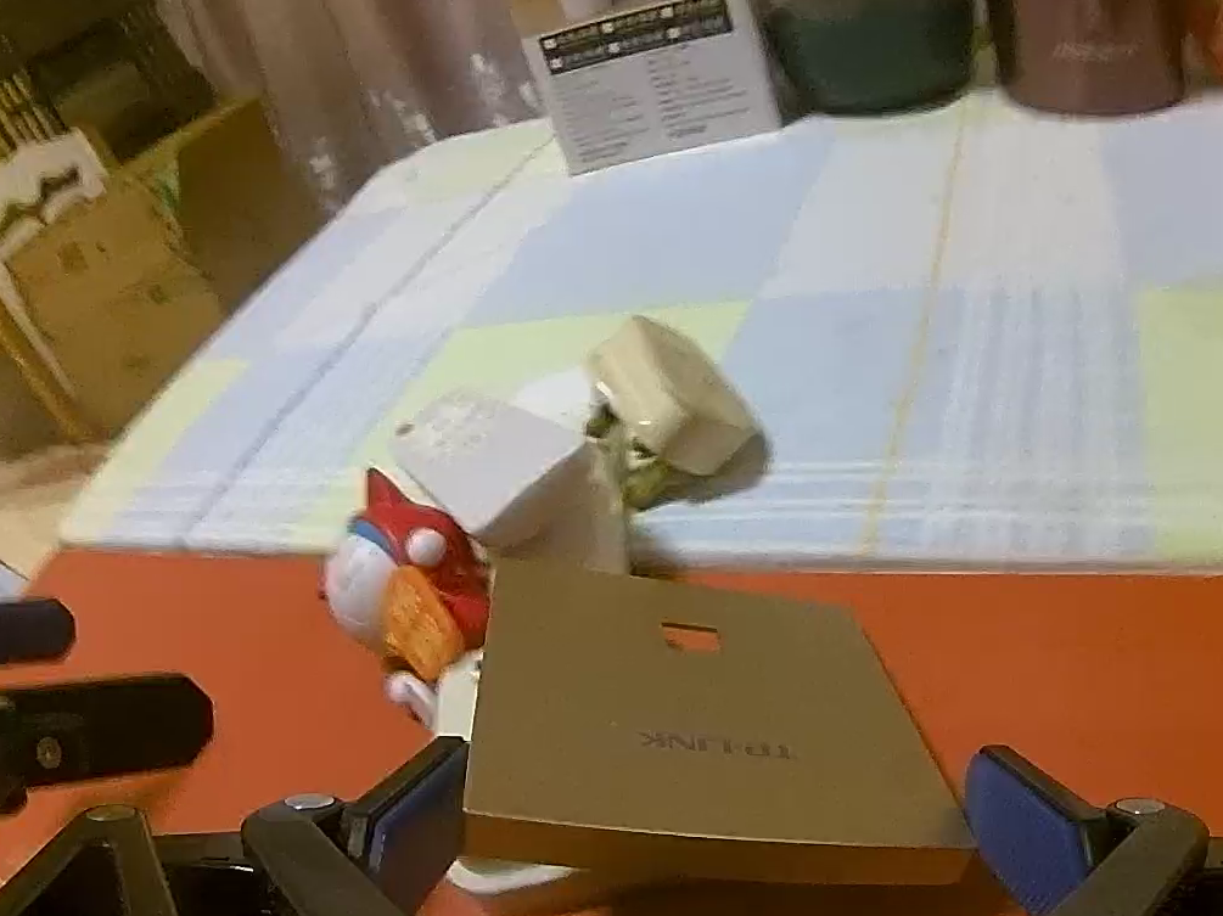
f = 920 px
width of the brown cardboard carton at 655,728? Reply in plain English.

To grasp the brown cardboard carton at 655,728, the gripper must open about 0.078 meters.

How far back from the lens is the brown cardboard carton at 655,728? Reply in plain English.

The brown cardboard carton at 655,728 appears at a camera distance of 0.146 meters.

